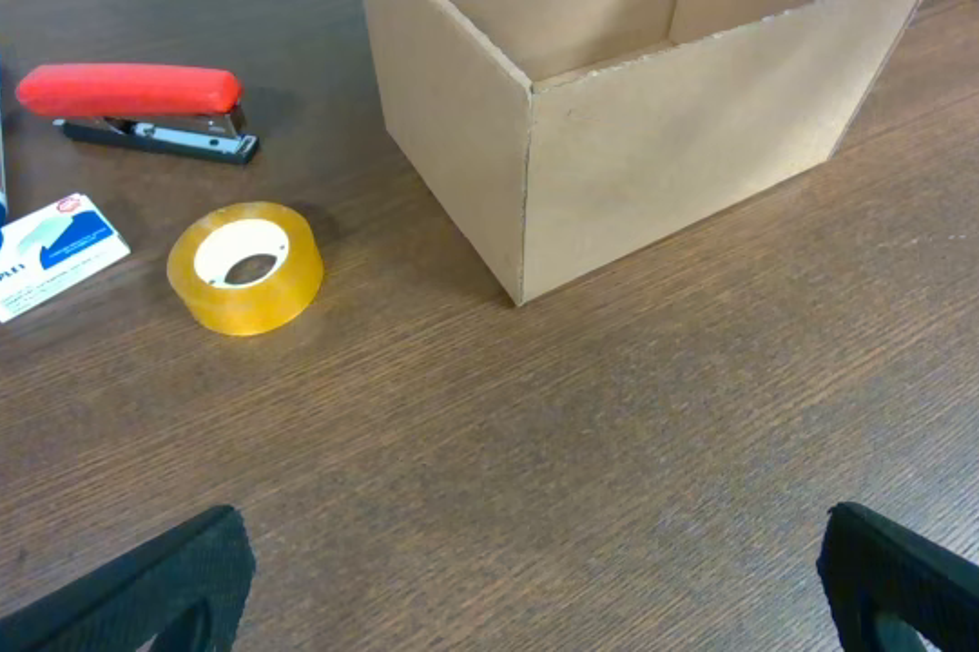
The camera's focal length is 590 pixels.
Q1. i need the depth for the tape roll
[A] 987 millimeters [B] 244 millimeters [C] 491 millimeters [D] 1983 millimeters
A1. [B] 244 millimeters

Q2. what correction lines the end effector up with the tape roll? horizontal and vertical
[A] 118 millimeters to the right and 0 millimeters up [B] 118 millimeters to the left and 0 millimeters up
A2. [B] 118 millimeters to the left and 0 millimeters up

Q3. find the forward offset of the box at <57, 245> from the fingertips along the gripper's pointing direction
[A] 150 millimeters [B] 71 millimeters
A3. [A] 150 millimeters

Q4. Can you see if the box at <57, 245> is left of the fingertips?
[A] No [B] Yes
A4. [B] Yes

